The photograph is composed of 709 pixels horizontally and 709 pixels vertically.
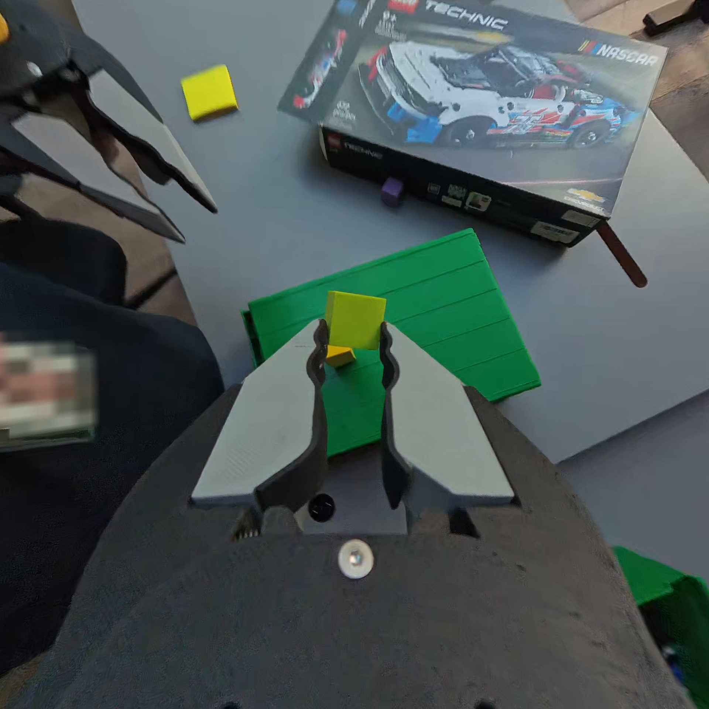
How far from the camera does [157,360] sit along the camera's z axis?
0.327m

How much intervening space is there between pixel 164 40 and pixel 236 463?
0.811 metres

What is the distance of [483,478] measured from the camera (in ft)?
0.220

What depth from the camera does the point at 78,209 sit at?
137.6 cm

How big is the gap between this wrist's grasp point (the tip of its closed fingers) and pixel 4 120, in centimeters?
24.1

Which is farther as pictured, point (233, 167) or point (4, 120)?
point (233, 167)

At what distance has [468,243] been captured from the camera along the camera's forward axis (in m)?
0.329

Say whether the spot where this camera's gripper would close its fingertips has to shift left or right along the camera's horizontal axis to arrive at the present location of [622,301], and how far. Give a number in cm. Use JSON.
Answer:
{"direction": "right", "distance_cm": 37.1}

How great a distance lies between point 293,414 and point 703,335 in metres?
0.579

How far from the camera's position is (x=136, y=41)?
21.06 inches

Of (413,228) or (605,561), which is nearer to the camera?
(605,561)

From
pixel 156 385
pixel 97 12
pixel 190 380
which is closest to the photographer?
pixel 156 385

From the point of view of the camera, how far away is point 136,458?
0.269m

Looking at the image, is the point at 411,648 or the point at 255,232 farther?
the point at 255,232

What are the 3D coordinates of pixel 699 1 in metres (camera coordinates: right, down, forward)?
(1.477, -1.512, 1.273)

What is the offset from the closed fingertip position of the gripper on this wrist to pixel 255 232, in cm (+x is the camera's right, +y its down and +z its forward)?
(-15.3, -17.4, 30.6)

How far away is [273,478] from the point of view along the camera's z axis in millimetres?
66

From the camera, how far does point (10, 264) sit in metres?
0.815

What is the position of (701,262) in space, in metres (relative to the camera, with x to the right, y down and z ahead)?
(0.483, -0.128, 0.414)

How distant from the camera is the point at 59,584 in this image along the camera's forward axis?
0.214 m

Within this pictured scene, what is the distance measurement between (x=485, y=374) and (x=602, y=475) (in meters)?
0.300

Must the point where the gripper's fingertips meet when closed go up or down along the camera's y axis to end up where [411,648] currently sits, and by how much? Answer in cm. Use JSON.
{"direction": "down", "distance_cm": 5.4}

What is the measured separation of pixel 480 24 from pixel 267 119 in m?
0.336

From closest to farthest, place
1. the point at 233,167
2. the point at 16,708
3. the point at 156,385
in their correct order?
the point at 16,708, the point at 156,385, the point at 233,167

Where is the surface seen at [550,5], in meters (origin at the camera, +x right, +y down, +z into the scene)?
(0.330, -0.587, 0.500)

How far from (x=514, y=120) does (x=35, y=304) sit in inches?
22.02

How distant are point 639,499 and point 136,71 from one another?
1.065 metres
